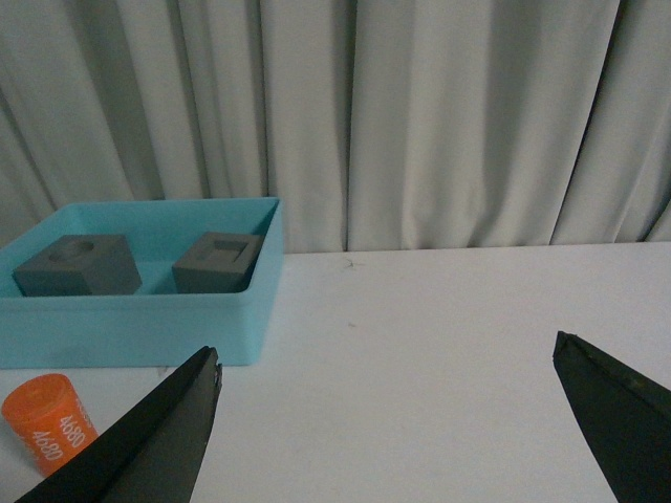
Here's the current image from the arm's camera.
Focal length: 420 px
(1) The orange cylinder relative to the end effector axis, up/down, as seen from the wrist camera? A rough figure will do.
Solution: down 19 centimeters
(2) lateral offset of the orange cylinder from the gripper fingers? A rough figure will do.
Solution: left 23 centimeters
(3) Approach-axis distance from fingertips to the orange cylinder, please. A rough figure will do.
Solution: roughly 14 centimeters
